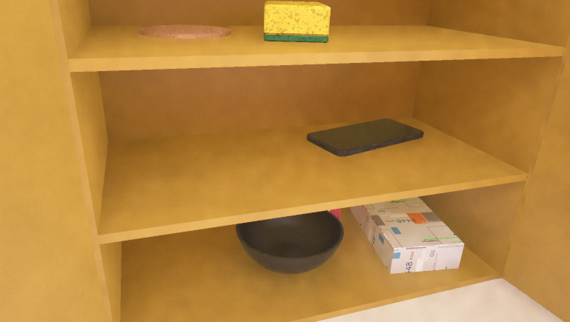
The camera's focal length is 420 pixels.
[request] What is the direct line distance between the sponge at pixel 296,21 and the coaster at pixel 184,31? [mm] Roughly is fine. Format: JSON
[reply] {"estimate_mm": 115}
[request] What's the distance between the phone at pixel 364,137 and the bowl at pixel 292,241? [mm] Roughly is fine. Format: JSON
[reply] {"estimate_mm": 175}
[request] Check whether the coaster at pixel 184,31 lies at a greater depth than the bowl at pixel 292,241. Format: JSON
[reply] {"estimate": false}
